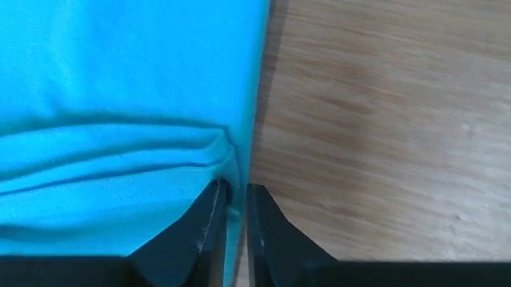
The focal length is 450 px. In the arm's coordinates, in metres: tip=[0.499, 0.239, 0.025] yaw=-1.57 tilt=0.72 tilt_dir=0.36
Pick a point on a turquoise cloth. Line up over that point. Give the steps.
Turquoise cloth: pixel (72, 10)
Spot straight below the gripper: (239, 188)
Offset right in the picture ≈ -0.057 m
Offset up in the picture ≈ 0.059 m
Picture right, in the arm's axes = (cos(yaw), sin(yaw)) = (cos(-1.57), sin(-1.57)) = (0.001, -1.000)
Picture up, in the arm's axes = (-sin(yaw), cos(yaw)) = (1.000, 0.001)
Move = offset right · picture right + offset up · picture up = -0.057 · (0.001, -1.000) + 0.059 · (1.000, 0.001) = (0.059, 0.057) m
Target = tip + move = (0.499, 0.239) + (0.059, 0.057) = (0.558, 0.296) m
Length of the move = √(0.059² + 0.057²) = 0.082 m
Lined up before moving (within 0.02 m)? 0.082 ≥ 0.02, so no
